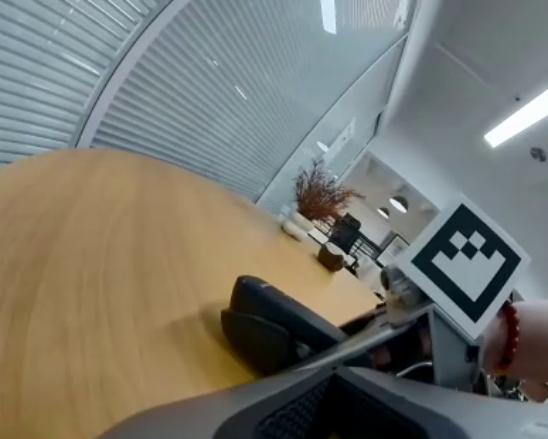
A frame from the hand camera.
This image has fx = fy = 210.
Calculate the distance from the surface at <480, 176> to the surface at <405, 200>. No need to be exact. Tell me briefly.
As the crow flies, the surface at <480, 176> to the surface at <405, 200> is 1491 mm.
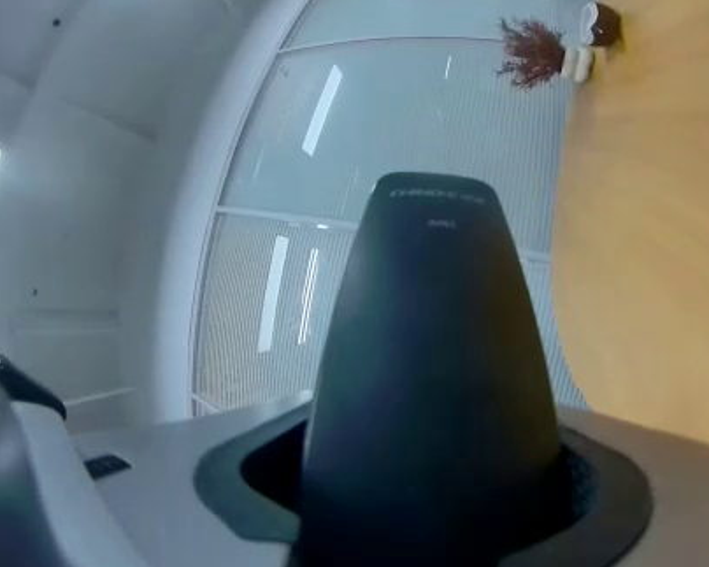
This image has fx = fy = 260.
Calculate the distance from the surface at <437, 292> to the surface at <369, 297>. No need to be exact. Tell me briefly.
As the crow flies, the surface at <437, 292> to the surface at <369, 297> is 24 mm.
